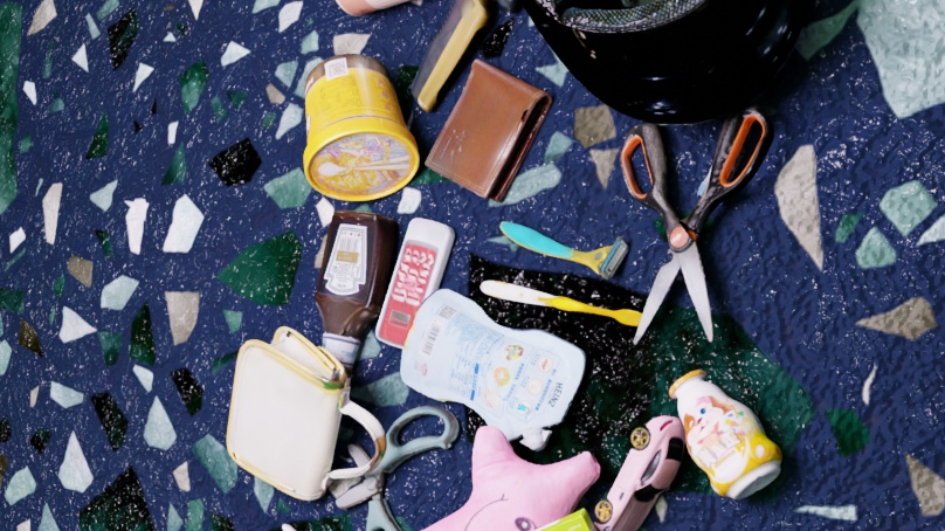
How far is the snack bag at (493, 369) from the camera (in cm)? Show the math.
Edges: (409, 330), (570, 405)
Real span parallel to the image plane ≈ 17.2 cm
Span in pixels = √((570 - 409)² + (405 - 330)²) = 178 px
Focal length ≈ 1070 px
Depth = focal length · real span / span in pixels = 1070 · 17.2 / 178 = 103.4 cm
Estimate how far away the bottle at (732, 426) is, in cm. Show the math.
Edges: (681, 376), (761, 489)
Real span parallel to the image plane ≈ 11.5 cm
Span in pixels = √((761 - 681)² + (489 - 376)²) = 138 px
Depth = focal length · real span / span in pixels = 1070 · 11.5 / 138 = 89.2 cm
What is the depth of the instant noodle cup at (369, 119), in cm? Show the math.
Edges: (359, 54), (359, 202)
Real span parallel to the image plane ≈ 15.6 cm
Span in pixels = 202 - 54 = 148 px
Depth = focal length · real span / span in pixels = 1070 · 15.6 / 148 = 112.8 cm
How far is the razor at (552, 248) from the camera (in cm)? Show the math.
Edges: (500, 228), (628, 247)
Real span parallel to the image plane ≈ 12.3 cm
Span in pixels = √((628 - 500)² + (247 - 228)²) = 129 px
Depth = focal length · real span / span in pixels = 1070 · 12.3 / 129 = 102.0 cm
